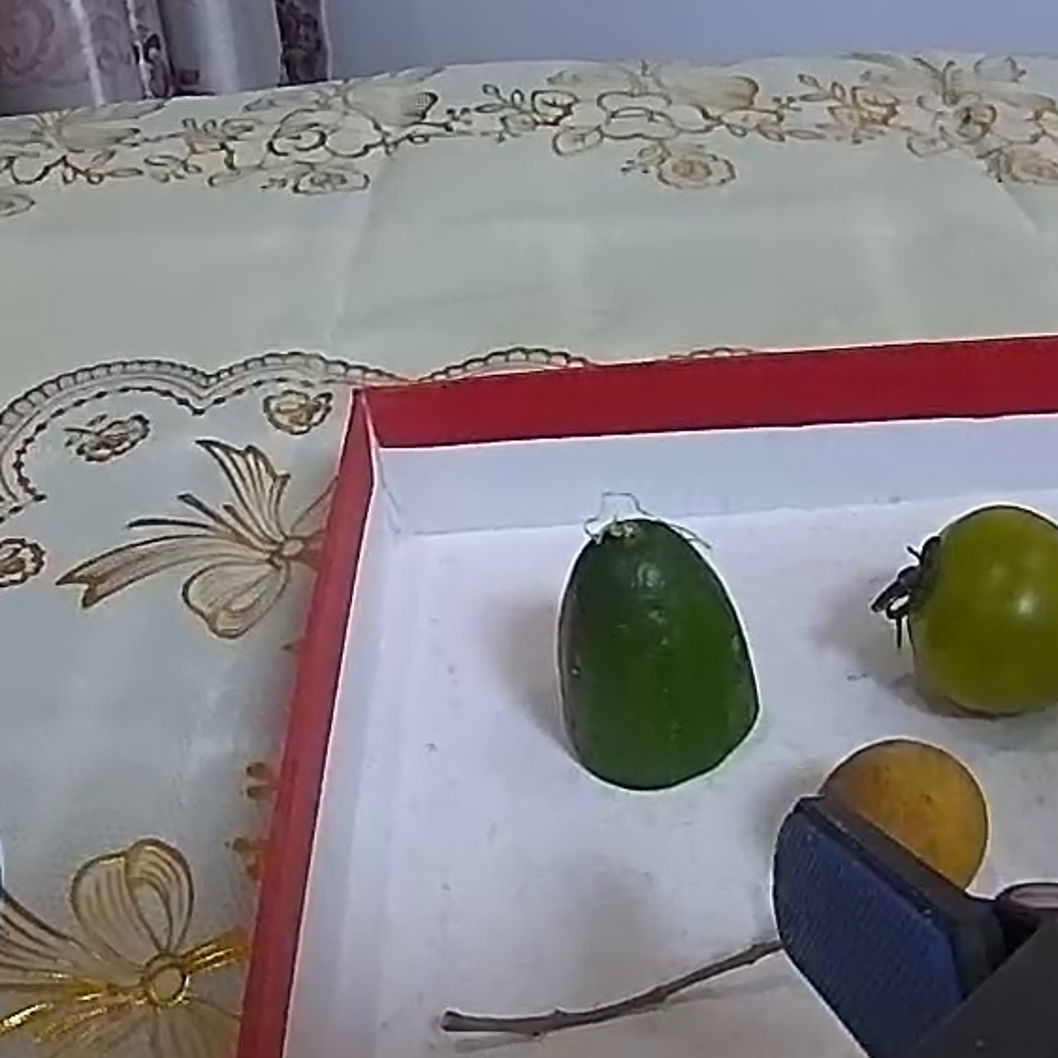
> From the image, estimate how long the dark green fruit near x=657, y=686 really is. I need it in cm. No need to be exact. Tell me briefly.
Looks like 4 centimetres.
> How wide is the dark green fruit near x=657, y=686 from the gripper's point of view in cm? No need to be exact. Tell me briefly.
I'd put it at 3 centimetres.
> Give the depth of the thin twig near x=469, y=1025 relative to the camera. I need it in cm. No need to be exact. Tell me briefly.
The thin twig near x=469, y=1025 sits about 19 centimetres away.
